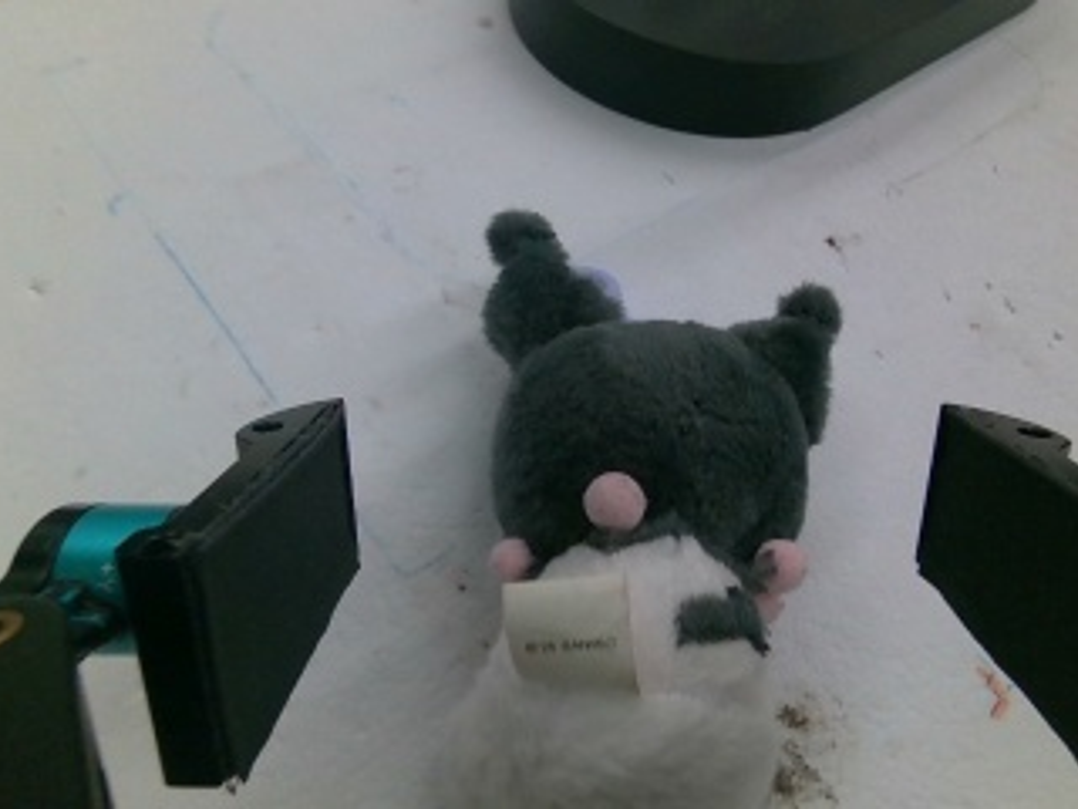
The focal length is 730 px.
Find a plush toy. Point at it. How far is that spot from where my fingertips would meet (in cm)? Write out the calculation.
Where the fingertips would meet: at (628, 453), depth ~ 11.4 cm
Plush toy: at (661, 412), depth ~ 13.1 cm
Forward = object depth - fingertip depth = 13.1 - 11.4 = 1.7 cm
Right of the fingertips ~ 0.8 cm
Down from the fingertips ~ -0.6 cm
Total distance = sqrt(forward**2 + right**2 + down**2) = sqrt(1.7**2 + 0.8**2 + (-0.6)**2) = 2.0 cm
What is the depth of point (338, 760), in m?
0.144
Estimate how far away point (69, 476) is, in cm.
16.7
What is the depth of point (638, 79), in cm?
24.5
